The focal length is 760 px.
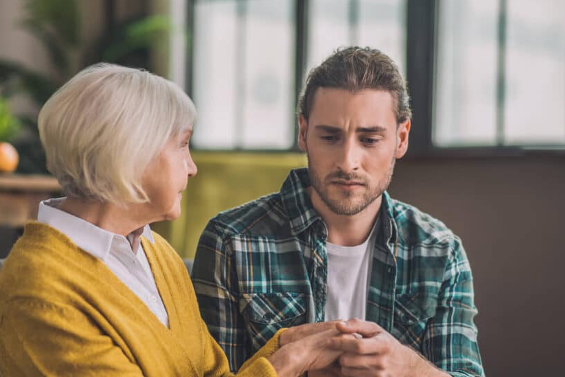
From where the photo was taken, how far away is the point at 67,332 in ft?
3.52

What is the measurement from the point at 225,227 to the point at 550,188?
7.68ft

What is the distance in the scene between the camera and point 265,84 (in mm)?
4948

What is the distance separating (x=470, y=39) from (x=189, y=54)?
2034 mm

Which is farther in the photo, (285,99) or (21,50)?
(21,50)

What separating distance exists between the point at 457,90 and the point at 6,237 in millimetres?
2819

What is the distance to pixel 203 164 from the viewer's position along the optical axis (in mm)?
3981

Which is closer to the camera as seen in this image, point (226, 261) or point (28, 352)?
point (28, 352)

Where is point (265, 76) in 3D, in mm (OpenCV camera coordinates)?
(-111, -719, 4945)

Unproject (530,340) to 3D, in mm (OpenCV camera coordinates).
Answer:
(1154, 707, 3542)

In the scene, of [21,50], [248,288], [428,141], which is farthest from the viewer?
[21,50]

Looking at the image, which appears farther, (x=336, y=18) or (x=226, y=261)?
(x=336, y=18)

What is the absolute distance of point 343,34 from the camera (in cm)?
459

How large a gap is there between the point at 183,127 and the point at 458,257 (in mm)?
784

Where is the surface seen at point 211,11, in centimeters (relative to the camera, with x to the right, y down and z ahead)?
(-48, -120, 519)

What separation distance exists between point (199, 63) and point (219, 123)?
1.47 feet

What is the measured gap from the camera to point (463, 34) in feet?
13.4

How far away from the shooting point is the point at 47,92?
5.17m

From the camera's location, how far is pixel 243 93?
507 centimetres

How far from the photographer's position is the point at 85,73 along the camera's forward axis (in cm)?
124

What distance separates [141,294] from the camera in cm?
127

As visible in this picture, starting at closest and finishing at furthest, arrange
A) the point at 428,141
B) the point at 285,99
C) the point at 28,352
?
the point at 28,352
the point at 428,141
the point at 285,99

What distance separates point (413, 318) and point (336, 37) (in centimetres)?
317
